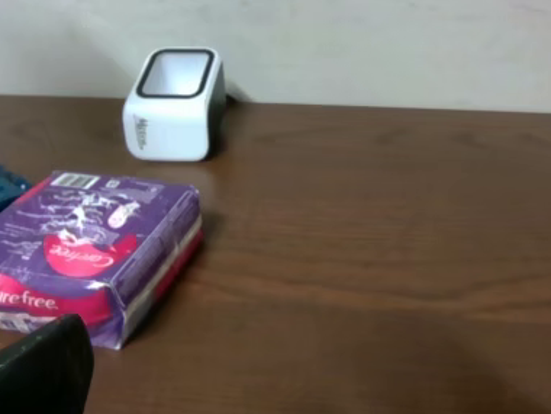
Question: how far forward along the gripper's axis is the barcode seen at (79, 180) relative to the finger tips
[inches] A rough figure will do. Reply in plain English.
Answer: Only counting the approach direction, the barcode seen at (79, 180) is forward of the fingertip plane by 10 in.

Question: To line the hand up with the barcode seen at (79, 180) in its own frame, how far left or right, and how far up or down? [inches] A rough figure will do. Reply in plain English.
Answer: To center the barcode seen at (79, 180) on the tool axis, the gripper moves 7 in left and 3 in down.

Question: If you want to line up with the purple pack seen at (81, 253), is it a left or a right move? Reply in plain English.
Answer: From the hand's current position, the purple pack seen at (81, 253) is to the left.

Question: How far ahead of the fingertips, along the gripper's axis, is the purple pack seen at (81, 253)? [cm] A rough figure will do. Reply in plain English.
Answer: Only counting the approach direction, the purple pack seen at (81, 253) is forward of the fingertip plane by 16 cm.

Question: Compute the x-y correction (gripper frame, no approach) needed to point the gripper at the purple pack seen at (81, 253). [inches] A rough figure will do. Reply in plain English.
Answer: Aligning the claw with the purple pack seen at (81, 253) in gripper coordinates takes 6 in left and 3 in down.

